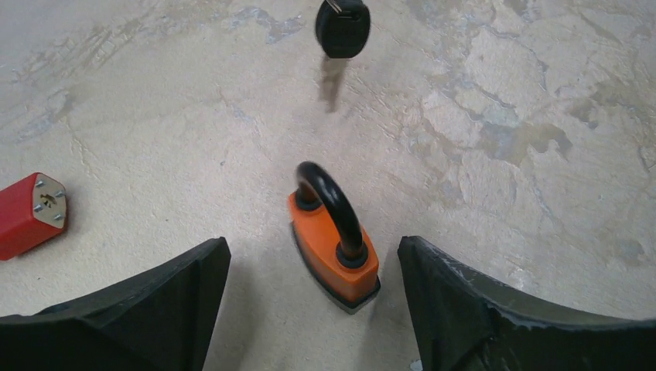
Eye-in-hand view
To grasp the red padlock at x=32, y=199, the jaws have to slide left.
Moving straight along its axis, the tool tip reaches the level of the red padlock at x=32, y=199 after 0.020 m.
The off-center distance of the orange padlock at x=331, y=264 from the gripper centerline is 0.007 m to the right.
